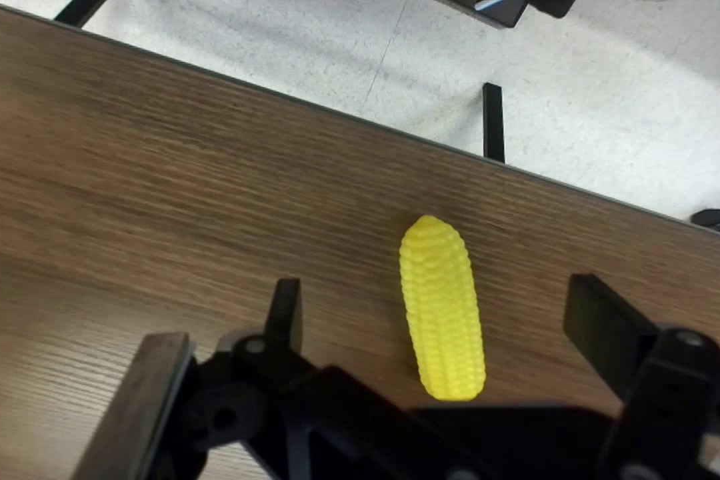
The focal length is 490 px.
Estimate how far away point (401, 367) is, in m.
0.261
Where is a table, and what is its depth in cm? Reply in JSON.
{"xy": [147, 187], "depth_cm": 22.8}
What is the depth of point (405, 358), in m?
0.259
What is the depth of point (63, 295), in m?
0.246
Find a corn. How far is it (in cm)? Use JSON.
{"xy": [443, 310], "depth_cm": 22.0}
